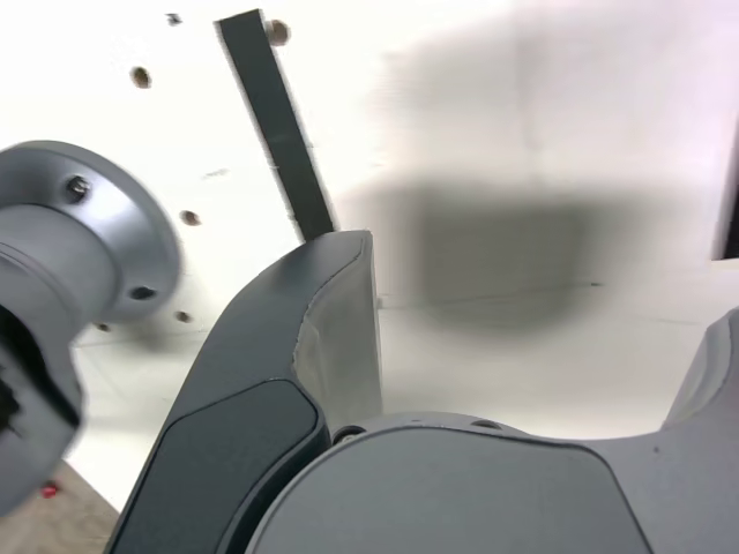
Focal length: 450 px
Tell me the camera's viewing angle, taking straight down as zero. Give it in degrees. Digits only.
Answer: 36
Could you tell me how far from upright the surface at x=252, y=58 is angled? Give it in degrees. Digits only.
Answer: 90
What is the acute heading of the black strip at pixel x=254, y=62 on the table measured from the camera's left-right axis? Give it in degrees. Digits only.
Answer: 75
